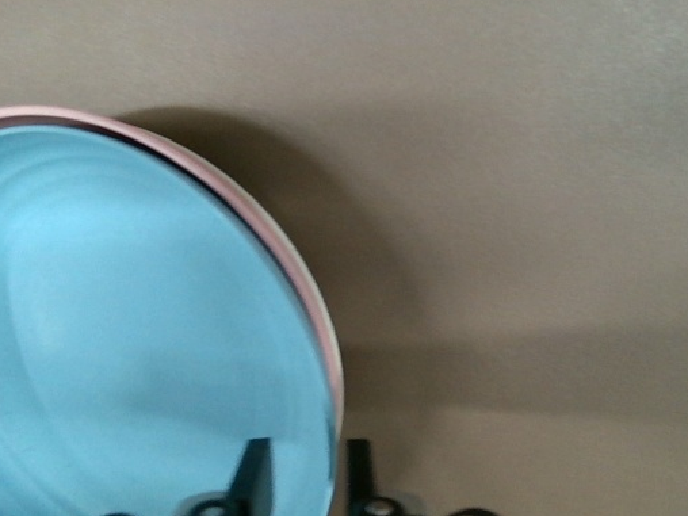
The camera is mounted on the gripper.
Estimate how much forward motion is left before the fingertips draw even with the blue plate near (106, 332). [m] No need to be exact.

0.07 m

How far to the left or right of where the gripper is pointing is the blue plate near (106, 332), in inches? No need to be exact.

4 in left

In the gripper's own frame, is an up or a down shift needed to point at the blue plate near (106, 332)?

up

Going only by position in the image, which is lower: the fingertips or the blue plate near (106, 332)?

the fingertips

